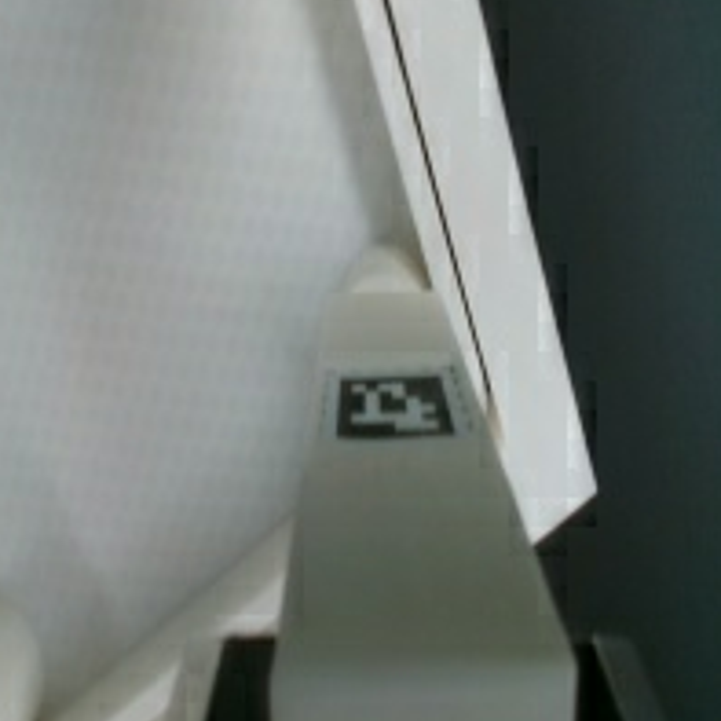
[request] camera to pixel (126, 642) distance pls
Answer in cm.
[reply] 21.5 centimetres
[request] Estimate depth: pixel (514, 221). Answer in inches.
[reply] 6.2 inches
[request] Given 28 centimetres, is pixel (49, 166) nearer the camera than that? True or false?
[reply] True
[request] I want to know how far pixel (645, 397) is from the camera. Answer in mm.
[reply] 192 millimetres
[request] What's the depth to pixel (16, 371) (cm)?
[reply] 20.0 centimetres
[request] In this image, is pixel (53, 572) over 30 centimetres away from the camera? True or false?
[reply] False
